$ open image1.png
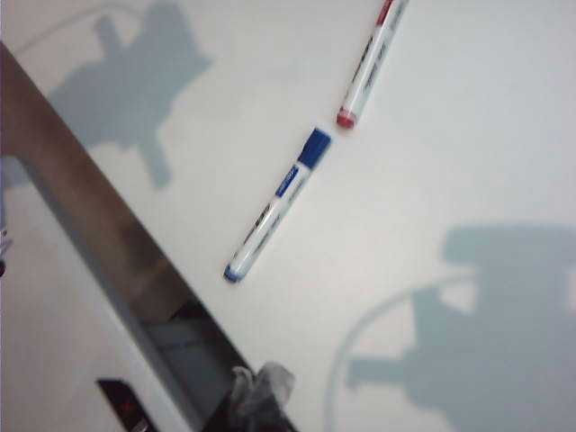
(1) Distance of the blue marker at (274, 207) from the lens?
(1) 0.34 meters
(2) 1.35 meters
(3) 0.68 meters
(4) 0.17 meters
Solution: (1) 0.34 meters
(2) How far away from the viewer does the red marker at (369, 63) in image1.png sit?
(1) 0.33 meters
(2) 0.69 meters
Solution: (1) 0.33 meters
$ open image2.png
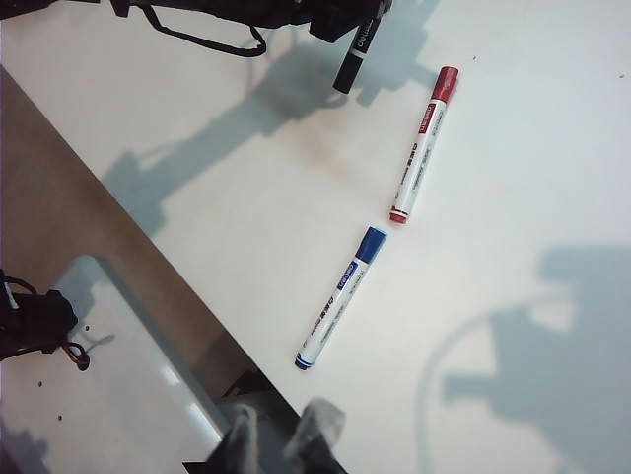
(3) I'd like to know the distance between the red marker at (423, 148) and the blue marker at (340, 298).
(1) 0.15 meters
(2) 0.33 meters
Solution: (1) 0.15 meters
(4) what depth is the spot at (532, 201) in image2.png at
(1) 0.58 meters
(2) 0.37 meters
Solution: (2) 0.37 meters
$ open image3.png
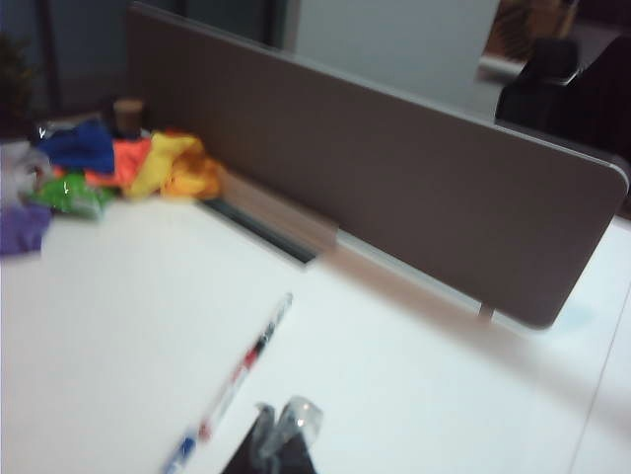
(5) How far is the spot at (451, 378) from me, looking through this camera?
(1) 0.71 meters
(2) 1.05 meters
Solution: (1) 0.71 meters
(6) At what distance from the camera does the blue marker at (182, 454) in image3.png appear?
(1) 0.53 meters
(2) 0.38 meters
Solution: (1) 0.53 meters
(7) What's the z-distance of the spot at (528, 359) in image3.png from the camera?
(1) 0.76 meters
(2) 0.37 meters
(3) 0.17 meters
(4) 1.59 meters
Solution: (1) 0.76 meters
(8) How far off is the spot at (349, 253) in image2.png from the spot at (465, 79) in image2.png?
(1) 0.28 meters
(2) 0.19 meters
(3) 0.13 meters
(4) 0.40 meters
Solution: (2) 0.19 meters
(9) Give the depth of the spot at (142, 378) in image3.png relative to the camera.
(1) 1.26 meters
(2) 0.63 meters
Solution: (2) 0.63 meters
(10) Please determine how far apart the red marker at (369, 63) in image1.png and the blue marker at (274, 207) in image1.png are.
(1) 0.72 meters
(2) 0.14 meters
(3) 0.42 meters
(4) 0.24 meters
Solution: (2) 0.14 meters
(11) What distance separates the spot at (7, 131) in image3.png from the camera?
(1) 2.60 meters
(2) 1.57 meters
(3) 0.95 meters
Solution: (3) 0.95 meters
